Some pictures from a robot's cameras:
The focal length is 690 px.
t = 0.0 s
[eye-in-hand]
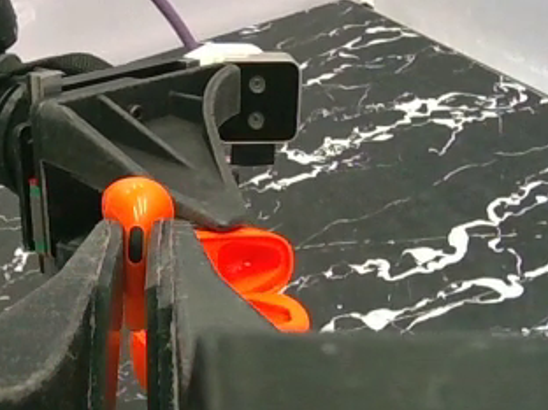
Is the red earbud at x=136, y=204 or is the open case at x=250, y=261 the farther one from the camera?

the open case

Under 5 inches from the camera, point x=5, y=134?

no

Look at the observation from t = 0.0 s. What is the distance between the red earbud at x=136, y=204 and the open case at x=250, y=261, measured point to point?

about 2.5 inches

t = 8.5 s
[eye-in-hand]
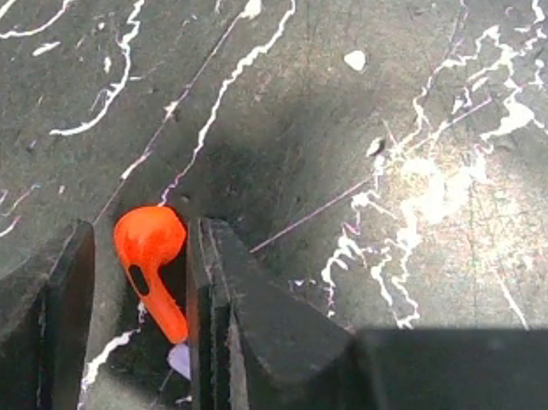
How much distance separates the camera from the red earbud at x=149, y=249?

about 6.2 inches

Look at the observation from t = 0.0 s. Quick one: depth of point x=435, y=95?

about 23.6 inches

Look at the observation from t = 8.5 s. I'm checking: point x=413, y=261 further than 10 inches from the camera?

no

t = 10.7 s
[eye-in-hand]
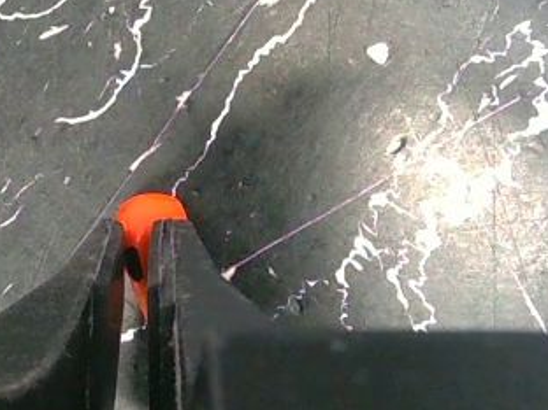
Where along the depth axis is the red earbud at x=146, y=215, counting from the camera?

about 5.9 inches

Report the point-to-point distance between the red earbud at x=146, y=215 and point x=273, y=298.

about 1.4 inches

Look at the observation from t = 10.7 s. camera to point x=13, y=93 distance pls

about 6.2 inches

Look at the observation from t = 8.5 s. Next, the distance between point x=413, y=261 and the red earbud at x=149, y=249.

about 2.4 inches

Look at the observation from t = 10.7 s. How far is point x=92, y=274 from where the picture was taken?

about 4.1 inches

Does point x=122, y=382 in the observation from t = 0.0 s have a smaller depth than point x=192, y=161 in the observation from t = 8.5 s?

no

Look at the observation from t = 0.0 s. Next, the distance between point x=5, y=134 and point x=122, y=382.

about 6.5 inches

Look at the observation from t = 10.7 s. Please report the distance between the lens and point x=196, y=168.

about 6.2 inches

